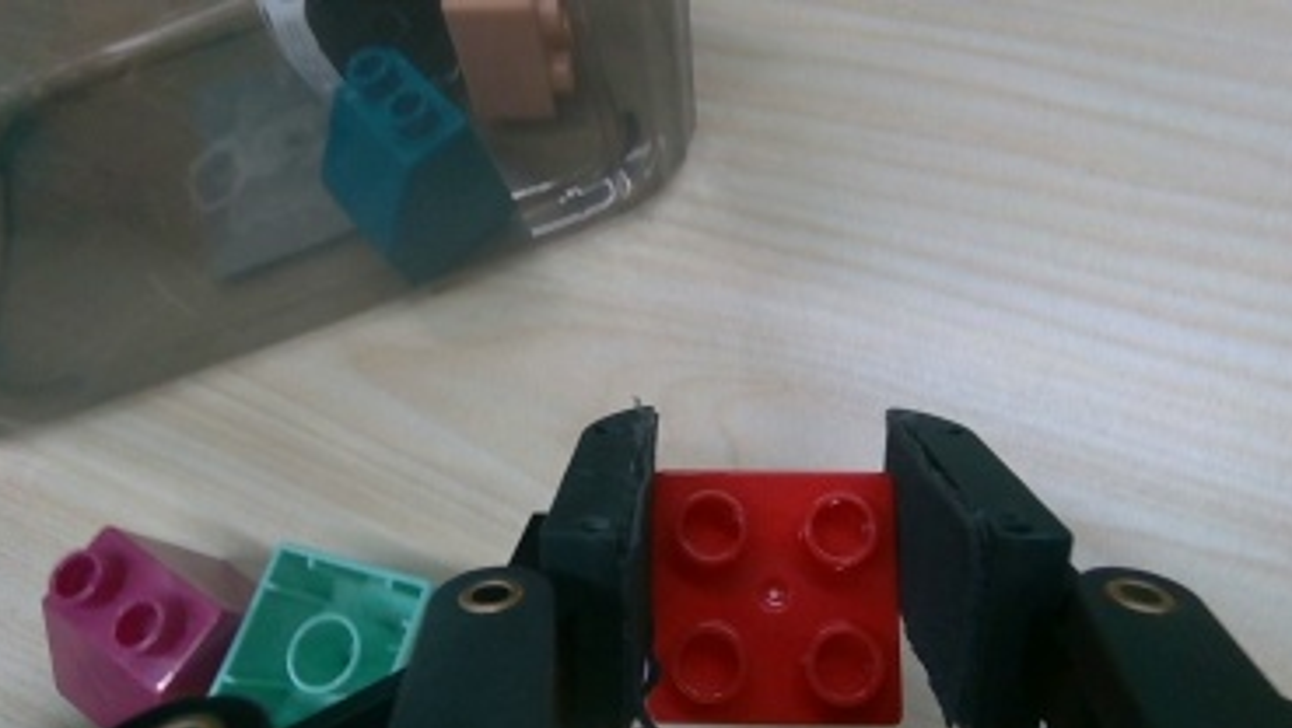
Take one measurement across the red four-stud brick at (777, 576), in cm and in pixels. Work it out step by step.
True span ≈ 2.9 cm
Edge pixels: (775, 721), (779, 469)
Apparent span = √((779 − 775)² + (721 − 469)²) = 252 px
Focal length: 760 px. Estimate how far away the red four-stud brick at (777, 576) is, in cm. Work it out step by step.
Depth = focal length × true span / apparent span = 760 × 2.9 / 252 = 8.7 cm
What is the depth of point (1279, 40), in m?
0.182
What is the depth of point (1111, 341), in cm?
15.7
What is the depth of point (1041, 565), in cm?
7.0
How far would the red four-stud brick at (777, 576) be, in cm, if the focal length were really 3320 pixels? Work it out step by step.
Depth = focal length × true span / apparent span = 3320 × 2.9 / 252 = 38.2 cm
